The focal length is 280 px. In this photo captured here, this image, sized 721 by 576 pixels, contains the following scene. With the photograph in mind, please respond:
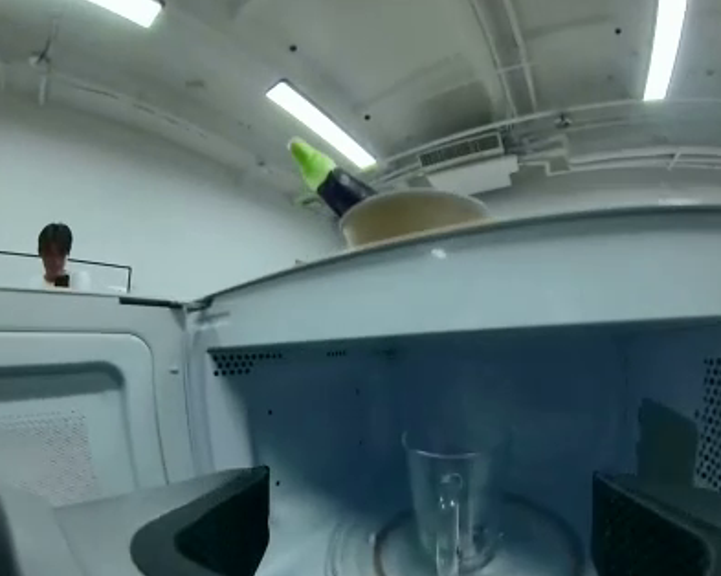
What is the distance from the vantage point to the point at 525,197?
306.6 cm

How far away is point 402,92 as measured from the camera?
271.8 cm

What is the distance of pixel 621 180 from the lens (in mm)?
2357

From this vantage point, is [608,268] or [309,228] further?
[309,228]

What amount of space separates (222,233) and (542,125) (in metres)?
3.778

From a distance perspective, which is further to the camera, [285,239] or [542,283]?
[285,239]

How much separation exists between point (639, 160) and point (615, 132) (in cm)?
65.0

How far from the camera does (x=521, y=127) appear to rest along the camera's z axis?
269.1 centimetres

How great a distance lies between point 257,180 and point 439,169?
2295 mm

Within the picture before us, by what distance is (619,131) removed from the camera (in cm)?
228.8

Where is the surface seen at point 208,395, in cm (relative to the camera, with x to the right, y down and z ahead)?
(-12.6, 8.0, 20.7)

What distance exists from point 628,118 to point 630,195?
2.934 ft

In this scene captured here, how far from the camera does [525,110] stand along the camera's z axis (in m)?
2.672

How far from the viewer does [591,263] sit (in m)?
0.089

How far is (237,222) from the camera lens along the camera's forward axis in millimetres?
3401

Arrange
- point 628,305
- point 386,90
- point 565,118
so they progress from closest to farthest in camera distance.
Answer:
point 628,305, point 565,118, point 386,90

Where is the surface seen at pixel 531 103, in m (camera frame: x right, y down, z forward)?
(1.756, -2.183, 2.554)

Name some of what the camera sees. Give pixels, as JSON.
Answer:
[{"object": "clear glass cup", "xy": [452, 510]}]
